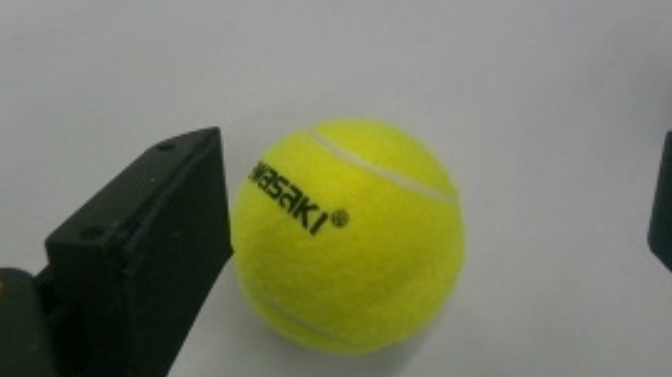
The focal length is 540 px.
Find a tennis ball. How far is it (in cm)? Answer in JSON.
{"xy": [345, 212], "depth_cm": 12.6}
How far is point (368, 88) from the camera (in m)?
0.227
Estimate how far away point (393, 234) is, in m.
0.128
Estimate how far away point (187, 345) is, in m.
0.161
